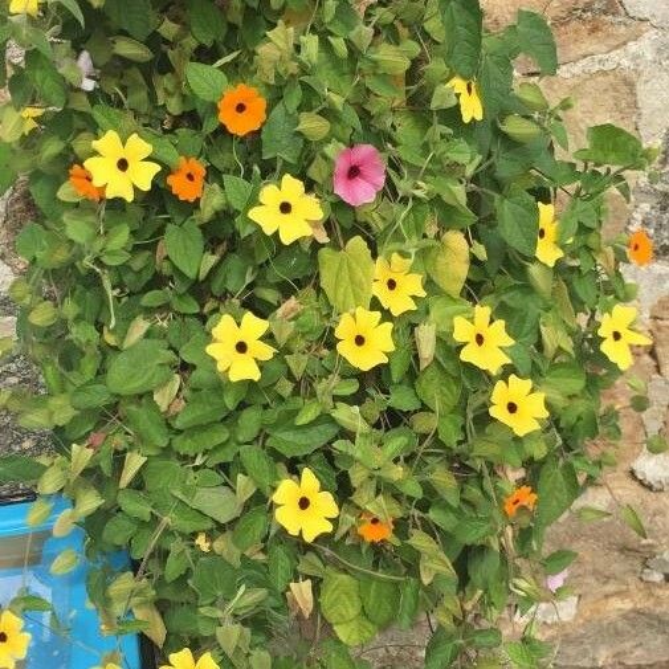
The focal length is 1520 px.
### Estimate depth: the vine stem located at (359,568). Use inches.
about 40.0 inches

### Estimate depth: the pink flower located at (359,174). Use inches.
about 37.9 inches

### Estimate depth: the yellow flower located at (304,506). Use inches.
about 38.4 inches

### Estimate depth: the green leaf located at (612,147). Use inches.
about 41.2 inches

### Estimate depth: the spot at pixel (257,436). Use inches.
about 39.2 inches

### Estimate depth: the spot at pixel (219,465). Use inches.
about 39.7 inches

